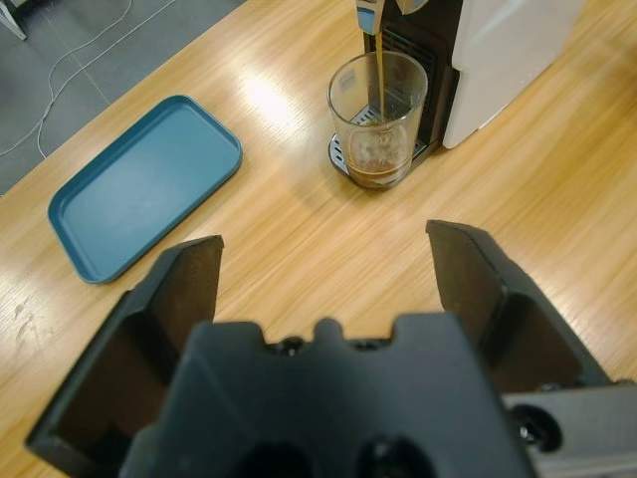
nearer the camera, pixel (63, 27) or pixel (535, 227) = pixel (535, 227)
further back: pixel (281, 25) or pixel (572, 111) = pixel (281, 25)
distance camera to pixel (425, 204) (centimeters) = 29.4
distance camera to pixel (509, 100) (centimeters) = 30.4
pixel (61, 339) z-depth (centimeters) = 32.2
Distance (pixel (281, 25), pixel (535, 227)) (centimeters) = 42.5
